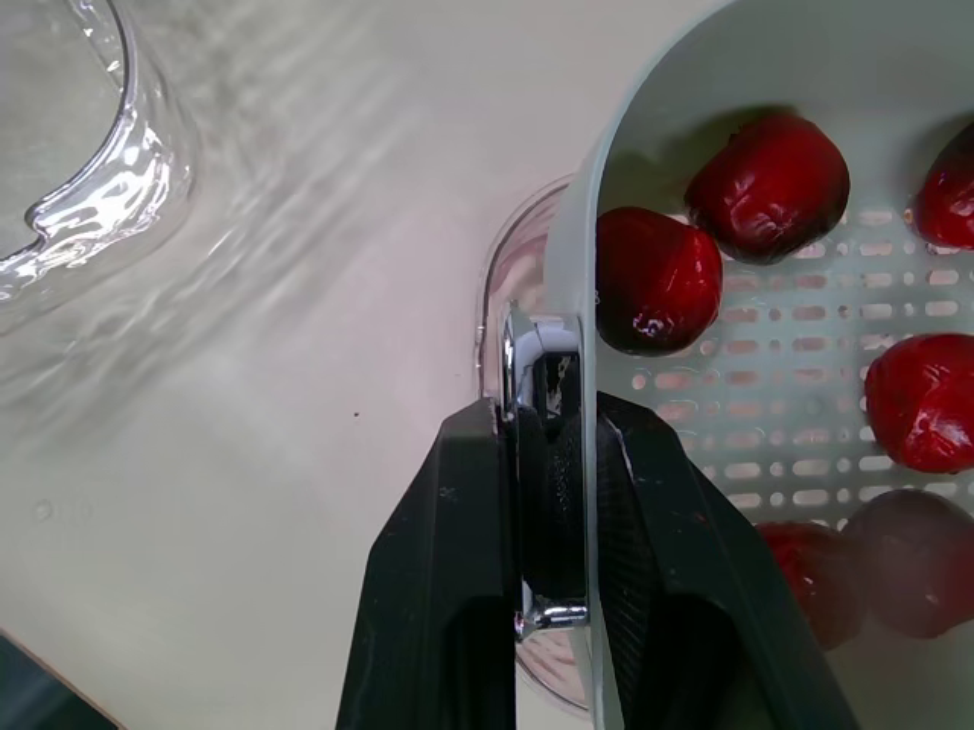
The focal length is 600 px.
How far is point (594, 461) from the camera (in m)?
0.076
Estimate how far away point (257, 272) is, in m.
0.220
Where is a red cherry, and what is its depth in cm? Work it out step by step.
Pixel: (772, 190)
Endpoints: (726, 148), (819, 236)
Apparent span = sqrt((819 - 726)^2 + (236 - 148)^2) = 128 px
Actual span ≈ 2.6 cm
Depth = focal length * actual span / apparent span = 600 * 2.6 / 128 = 12.2 cm
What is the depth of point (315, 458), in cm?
22.1
